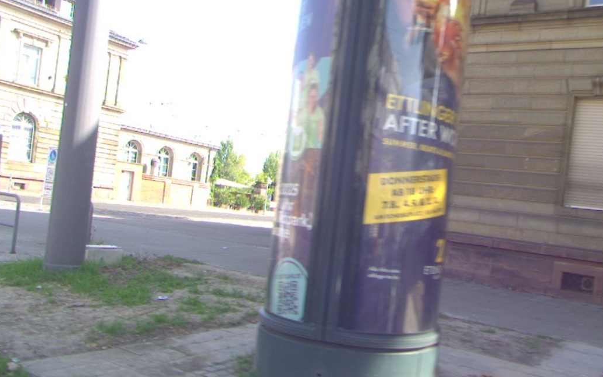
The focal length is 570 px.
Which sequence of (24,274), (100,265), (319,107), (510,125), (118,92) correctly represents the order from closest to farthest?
1. (319,107)
2. (24,274)
3. (100,265)
4. (510,125)
5. (118,92)

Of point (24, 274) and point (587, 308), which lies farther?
point (587, 308)

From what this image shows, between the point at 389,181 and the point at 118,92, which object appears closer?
the point at 389,181

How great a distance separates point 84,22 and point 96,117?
1.13 m

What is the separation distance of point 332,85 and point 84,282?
451 cm

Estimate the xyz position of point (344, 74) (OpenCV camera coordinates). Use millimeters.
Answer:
(324, -791, 4176)

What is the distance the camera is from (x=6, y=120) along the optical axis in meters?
35.6

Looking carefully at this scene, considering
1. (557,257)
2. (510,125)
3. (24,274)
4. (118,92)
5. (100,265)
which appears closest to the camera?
(24,274)

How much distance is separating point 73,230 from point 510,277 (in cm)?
791

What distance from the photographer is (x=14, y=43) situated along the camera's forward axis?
35933mm

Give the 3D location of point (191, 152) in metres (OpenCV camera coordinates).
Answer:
(-9.52, -3.05, 52.88)

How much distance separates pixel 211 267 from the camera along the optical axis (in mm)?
10118

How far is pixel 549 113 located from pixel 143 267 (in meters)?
7.98

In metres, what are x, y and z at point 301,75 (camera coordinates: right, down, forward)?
(0.01, -0.83, 4.51)

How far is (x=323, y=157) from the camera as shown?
14.0 feet

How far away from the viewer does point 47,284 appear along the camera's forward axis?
726cm

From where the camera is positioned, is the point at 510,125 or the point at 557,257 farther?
the point at 510,125

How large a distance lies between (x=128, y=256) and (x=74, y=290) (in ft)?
8.87

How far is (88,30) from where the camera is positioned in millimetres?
7738

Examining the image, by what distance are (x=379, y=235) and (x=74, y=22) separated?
549 cm

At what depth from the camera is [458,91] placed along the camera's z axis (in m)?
4.47

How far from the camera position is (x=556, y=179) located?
35.3ft

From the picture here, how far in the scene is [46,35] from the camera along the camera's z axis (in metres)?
37.3
